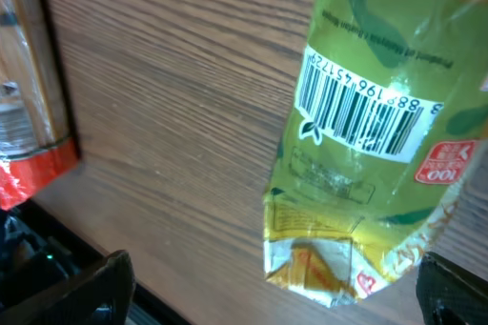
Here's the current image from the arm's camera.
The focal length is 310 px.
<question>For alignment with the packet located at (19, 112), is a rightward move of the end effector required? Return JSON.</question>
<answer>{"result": false}</answer>
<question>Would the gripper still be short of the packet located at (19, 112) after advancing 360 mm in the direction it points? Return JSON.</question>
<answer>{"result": false}</answer>
